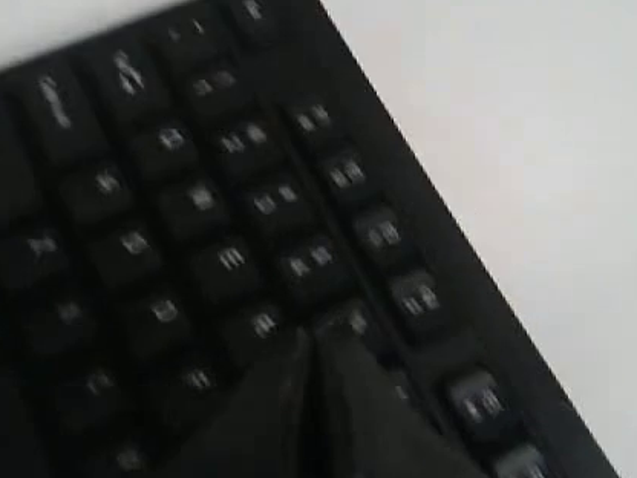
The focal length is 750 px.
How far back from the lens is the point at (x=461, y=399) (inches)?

6.7

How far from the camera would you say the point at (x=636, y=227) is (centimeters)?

20.4

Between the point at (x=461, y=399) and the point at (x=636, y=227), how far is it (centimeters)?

7.3

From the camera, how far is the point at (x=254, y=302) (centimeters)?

17.6

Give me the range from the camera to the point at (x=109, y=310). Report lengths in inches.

6.8

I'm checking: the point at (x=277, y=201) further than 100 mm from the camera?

Yes.

